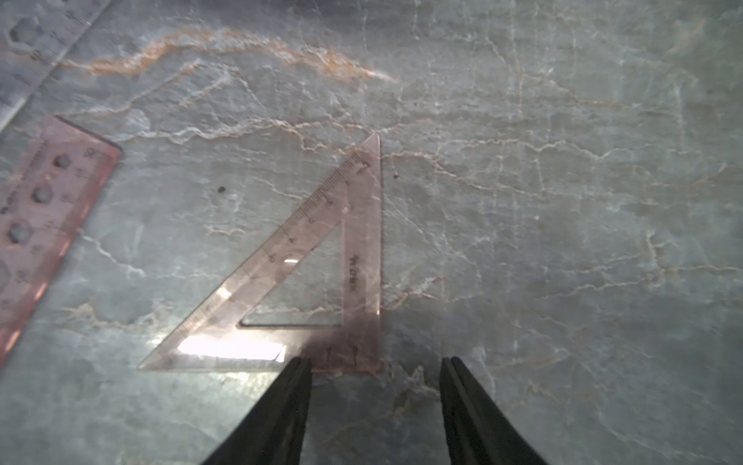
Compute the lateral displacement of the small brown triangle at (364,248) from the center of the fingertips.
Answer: left: 0.4 cm
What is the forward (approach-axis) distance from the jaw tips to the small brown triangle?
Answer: 2.8 cm
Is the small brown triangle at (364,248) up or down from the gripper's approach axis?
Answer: up
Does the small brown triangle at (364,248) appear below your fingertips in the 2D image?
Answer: no
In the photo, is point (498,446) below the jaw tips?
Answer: yes
